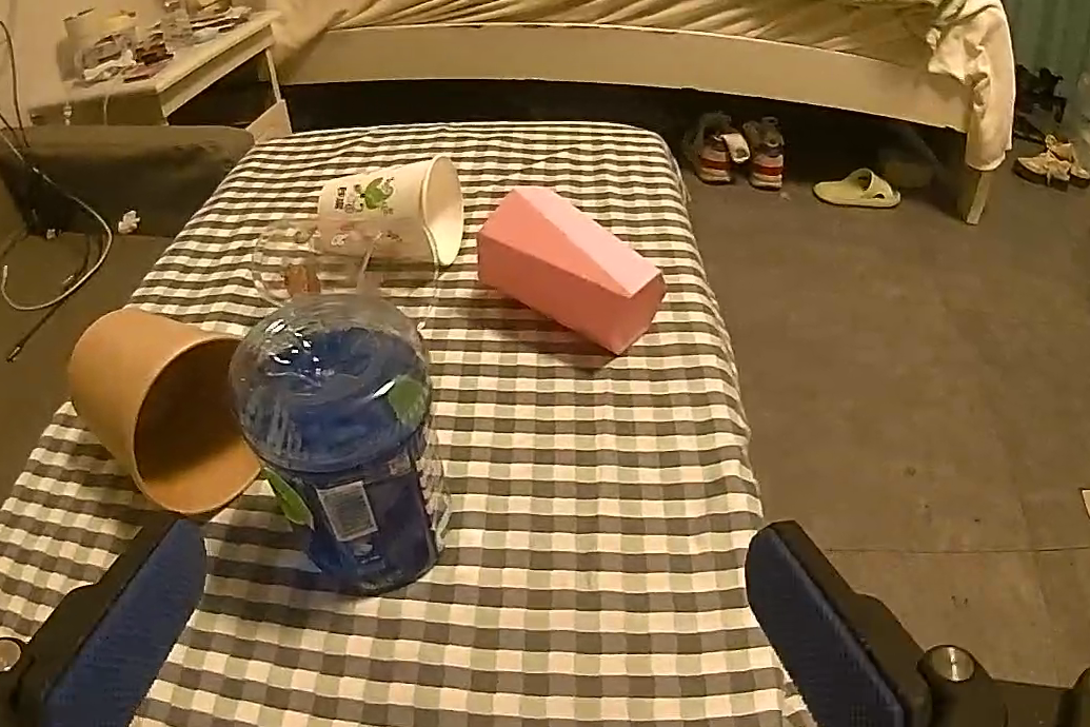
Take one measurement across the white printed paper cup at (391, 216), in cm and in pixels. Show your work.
Actual size ≈ 6.1 cm
Opposite edges: (382, 169), (401, 261)
Size in the image = √((401 − 382)² + (261 − 169)²) = 94 px
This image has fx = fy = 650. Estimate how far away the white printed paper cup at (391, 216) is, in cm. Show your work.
Distance from the camera = focal length × actual size ÷ size in the image = 650 × 6.1 ÷ 94 = 42.2 cm
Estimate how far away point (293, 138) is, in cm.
61.7
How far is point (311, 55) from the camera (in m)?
1.481
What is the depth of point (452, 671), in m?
0.230
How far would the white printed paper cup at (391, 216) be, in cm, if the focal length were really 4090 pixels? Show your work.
Distance from the camera = focal length × actual size ÷ size in the image = 4090 × 6.1 ÷ 94 = 265.4 cm
